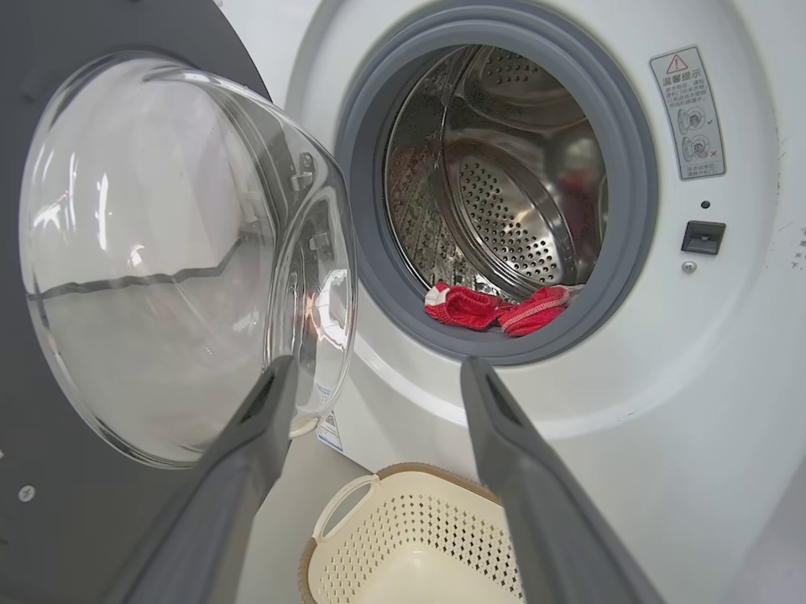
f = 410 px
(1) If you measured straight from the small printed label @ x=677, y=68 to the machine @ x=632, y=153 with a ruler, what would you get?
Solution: Around 5.3 cm
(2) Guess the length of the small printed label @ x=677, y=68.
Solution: Around 7.8 cm
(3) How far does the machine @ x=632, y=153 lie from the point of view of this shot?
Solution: Around 27.7 cm
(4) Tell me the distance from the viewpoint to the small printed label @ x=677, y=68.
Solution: Around 24.1 cm
